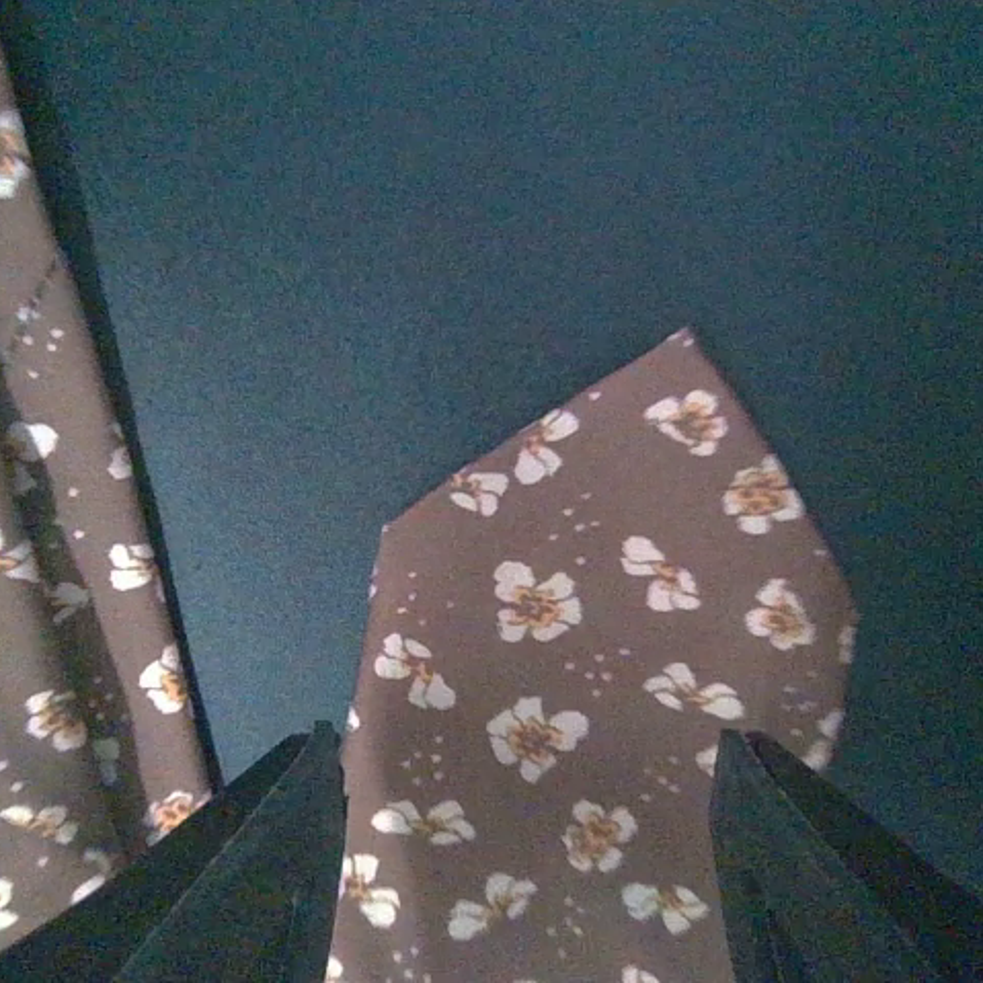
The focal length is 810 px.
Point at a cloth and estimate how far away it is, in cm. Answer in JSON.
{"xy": [618, 592], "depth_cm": 11.5}
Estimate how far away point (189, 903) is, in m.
0.06
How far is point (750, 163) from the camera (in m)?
0.11
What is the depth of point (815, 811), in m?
0.07
